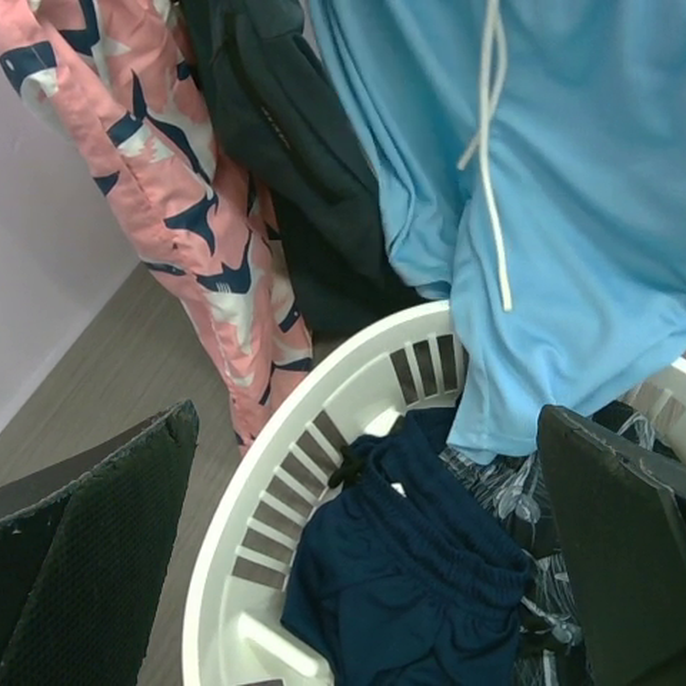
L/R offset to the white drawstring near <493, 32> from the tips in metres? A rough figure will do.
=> right by 0.07 metres
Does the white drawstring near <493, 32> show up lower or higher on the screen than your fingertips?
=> higher
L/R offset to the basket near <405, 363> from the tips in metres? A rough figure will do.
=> right by 0.02 metres
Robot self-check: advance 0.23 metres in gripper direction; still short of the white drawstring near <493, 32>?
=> yes
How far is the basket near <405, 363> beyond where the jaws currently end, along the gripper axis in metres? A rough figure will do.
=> 0.23 metres
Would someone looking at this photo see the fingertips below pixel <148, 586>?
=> no
